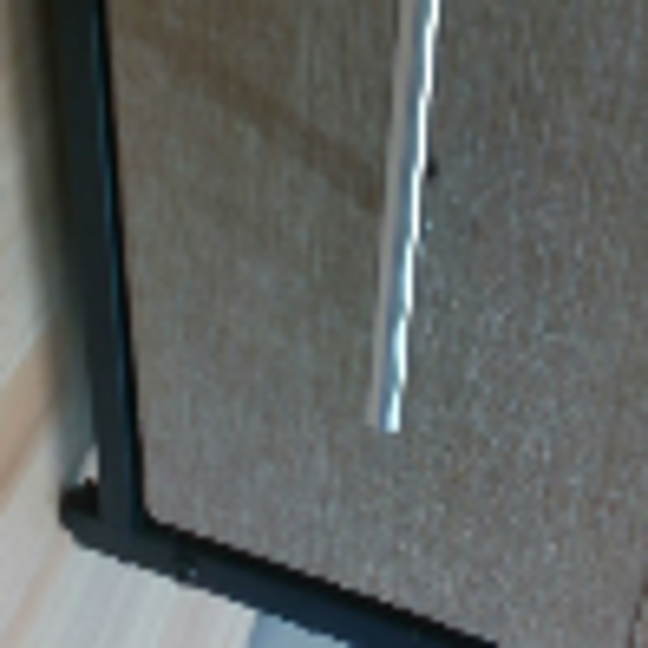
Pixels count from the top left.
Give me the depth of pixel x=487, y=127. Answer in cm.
It's about 22.9 centimetres away.
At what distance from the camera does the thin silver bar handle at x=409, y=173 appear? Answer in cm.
Roughly 20.8 centimetres from the viewpoint.
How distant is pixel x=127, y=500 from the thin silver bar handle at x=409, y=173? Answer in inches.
approx 6.9 inches
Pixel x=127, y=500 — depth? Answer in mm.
Its depth is about 326 millimetres.
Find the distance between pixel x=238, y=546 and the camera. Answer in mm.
About 322 millimetres.
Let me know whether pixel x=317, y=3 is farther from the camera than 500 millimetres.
No
